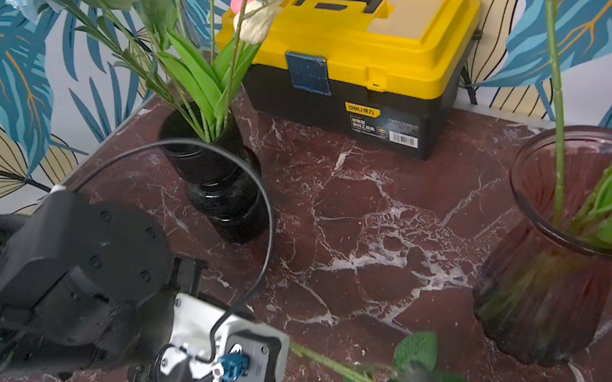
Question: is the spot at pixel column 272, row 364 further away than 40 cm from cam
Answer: no

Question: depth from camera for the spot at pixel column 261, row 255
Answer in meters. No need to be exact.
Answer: about 0.52 m

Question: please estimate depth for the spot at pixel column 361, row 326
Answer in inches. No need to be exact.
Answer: about 17 in

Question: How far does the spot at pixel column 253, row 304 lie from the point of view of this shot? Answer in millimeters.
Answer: about 482 mm

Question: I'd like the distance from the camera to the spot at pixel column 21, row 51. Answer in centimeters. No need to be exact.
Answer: about 64 cm

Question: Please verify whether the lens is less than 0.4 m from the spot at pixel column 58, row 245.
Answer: yes

